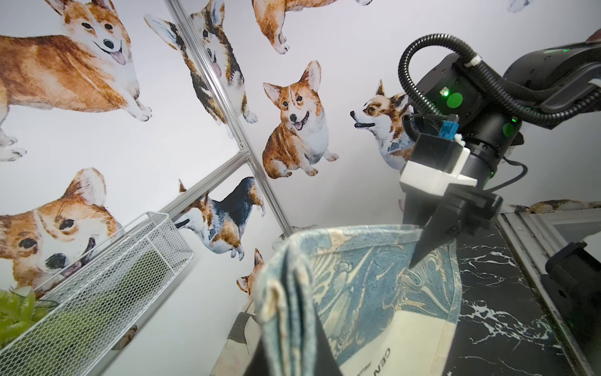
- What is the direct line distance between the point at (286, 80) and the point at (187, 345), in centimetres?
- 75.5 centimetres
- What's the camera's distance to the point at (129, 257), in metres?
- 0.385 metres
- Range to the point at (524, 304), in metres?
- 0.425 metres
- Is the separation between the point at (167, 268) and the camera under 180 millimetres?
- no
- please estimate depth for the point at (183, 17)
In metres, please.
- 0.692 metres
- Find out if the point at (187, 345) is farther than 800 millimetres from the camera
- no
